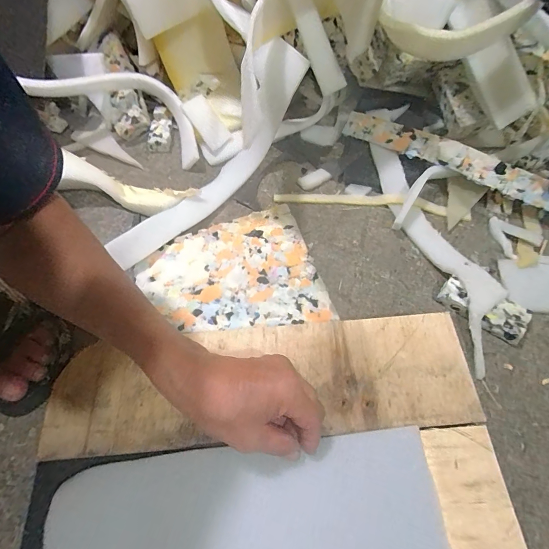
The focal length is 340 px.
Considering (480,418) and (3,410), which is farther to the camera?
(3,410)

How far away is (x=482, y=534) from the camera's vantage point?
10.94 inches

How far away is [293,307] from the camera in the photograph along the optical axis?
16.10 inches

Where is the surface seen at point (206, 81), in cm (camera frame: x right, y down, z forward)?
(-11.4, -32.5, 57.5)

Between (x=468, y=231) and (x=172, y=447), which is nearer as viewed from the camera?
(x=172, y=447)

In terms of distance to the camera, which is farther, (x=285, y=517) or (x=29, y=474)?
(x=29, y=474)

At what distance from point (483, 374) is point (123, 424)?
1.287 feet

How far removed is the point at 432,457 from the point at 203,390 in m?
0.215

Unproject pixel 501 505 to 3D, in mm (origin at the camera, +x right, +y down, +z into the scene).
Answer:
(191, 194, 287)

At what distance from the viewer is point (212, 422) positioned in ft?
0.822

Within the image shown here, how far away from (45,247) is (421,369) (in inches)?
14.06

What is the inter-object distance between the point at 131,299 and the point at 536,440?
17.21 inches

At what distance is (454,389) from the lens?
0.330m

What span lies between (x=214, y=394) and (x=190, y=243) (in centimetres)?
24.5

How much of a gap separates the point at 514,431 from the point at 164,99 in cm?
66.4

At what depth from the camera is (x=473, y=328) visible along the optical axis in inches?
16.15

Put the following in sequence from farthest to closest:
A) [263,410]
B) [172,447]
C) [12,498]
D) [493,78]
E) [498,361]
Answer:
[493,78] → [498,361] → [12,498] → [172,447] → [263,410]

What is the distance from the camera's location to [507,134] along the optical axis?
1.767ft

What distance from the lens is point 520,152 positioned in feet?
1.699

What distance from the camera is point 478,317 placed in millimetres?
414

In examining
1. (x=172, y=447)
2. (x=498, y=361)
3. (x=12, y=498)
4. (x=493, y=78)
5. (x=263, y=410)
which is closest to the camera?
(x=263, y=410)

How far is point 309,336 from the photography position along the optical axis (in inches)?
14.18

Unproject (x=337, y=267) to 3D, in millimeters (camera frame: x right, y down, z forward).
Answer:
(86, -9, 470)
